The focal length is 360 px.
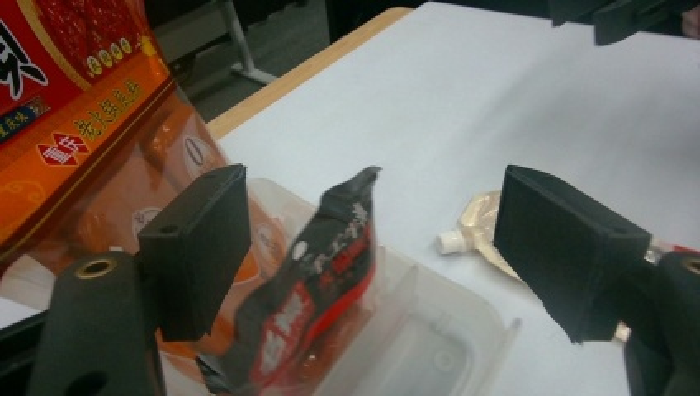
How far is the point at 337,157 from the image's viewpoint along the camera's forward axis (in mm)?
387

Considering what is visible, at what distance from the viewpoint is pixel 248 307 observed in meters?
0.122

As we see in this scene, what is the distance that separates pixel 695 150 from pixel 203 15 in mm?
1844

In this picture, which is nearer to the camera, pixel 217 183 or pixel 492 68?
pixel 217 183

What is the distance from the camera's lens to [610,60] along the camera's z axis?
447mm

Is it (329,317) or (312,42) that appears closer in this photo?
(329,317)

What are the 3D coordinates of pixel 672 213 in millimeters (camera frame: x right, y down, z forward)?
(262, 12, 288)

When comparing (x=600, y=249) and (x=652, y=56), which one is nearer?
(x=600, y=249)

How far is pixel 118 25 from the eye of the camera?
19.5cm

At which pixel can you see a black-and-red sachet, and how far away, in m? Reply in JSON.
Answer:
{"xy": [321, 281], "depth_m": 0.161}

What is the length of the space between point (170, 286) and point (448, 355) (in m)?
0.214

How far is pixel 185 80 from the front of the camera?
1.977m

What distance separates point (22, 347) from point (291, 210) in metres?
0.236

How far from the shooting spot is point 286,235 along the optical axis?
312 mm

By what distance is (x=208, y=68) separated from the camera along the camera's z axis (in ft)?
6.699

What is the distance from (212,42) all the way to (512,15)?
1.604 meters

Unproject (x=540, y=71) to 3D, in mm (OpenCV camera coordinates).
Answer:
(240, -160, 448)

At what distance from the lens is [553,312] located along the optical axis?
86 mm
